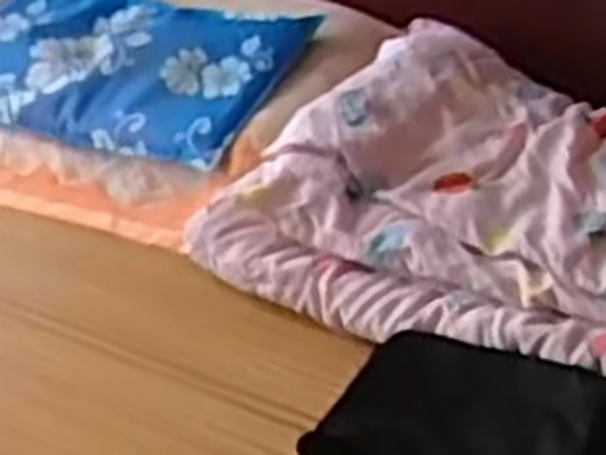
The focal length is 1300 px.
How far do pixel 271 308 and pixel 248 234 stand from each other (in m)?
0.066

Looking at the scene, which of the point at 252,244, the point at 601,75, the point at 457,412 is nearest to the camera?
the point at 457,412

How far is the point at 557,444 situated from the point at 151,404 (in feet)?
1.134

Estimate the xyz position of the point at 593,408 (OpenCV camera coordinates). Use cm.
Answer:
(19.4, 12.1, 85.1)

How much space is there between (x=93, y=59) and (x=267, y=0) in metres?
0.198

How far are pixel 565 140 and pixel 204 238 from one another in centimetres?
31.7

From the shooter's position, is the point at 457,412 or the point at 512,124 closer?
the point at 457,412

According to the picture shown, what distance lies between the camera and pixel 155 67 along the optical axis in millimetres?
1302

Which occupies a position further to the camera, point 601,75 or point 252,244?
point 601,75

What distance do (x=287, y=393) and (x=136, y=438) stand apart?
119mm

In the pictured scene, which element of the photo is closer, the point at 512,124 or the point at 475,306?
the point at 475,306

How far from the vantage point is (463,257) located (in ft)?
3.274

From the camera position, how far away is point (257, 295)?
1.098 metres

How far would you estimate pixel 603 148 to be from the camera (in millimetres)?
1072

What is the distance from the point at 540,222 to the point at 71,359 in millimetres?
413

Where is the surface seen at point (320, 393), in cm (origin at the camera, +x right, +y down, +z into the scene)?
(1.4, 12.7, 99.0)

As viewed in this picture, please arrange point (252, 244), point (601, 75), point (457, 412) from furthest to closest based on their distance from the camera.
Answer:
point (601, 75)
point (252, 244)
point (457, 412)

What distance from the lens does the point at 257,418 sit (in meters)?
0.988

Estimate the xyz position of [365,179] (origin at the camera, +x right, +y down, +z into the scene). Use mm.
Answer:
(53, -40, 1087)

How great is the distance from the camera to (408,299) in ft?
3.320

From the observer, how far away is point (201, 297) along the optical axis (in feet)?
3.704

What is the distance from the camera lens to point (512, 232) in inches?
39.35

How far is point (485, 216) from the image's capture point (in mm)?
1033
